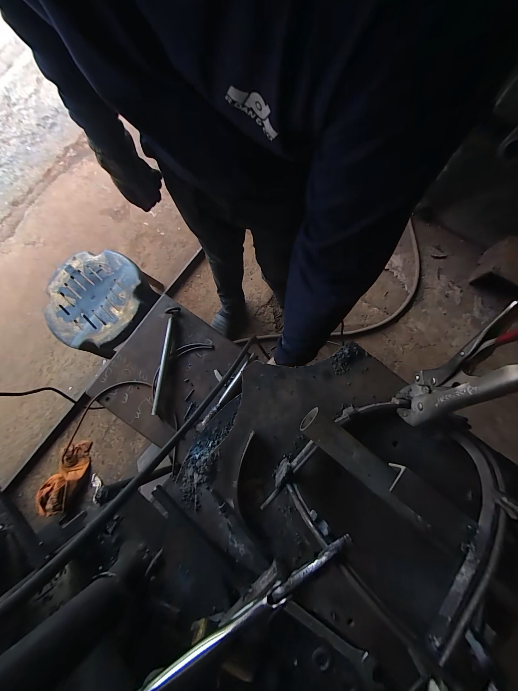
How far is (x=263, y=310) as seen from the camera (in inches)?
47.32

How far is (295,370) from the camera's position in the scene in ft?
1.04

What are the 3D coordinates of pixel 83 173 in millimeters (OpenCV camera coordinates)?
(-1147, -1125, 1617)

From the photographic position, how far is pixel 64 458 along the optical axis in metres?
1.10

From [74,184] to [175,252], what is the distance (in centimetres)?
99.3

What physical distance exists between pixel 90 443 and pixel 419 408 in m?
1.34

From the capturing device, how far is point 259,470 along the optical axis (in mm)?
305

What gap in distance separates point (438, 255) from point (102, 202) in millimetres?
1927

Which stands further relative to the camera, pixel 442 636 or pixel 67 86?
pixel 67 86

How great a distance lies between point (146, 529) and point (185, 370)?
1.171 ft

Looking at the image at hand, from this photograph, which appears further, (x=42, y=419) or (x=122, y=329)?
(x=42, y=419)

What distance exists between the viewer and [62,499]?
1.04 m

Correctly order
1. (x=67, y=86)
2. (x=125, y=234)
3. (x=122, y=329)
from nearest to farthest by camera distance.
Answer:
1. (x=67, y=86)
2. (x=122, y=329)
3. (x=125, y=234)

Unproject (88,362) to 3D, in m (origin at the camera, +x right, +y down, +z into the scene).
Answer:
(-0.821, 0.080, 1.192)

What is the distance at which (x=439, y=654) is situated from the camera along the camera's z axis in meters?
0.17

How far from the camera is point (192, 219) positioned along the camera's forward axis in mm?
645

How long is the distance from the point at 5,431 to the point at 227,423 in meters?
1.43

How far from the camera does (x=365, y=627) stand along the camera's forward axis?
285mm

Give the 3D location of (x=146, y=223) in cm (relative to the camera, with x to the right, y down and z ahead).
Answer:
(-61.8, -66.9, 135.4)

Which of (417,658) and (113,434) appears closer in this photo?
(417,658)

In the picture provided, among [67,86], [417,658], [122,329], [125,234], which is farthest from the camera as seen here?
[125,234]

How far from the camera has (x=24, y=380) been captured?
1.21m

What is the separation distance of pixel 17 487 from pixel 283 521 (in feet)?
4.62
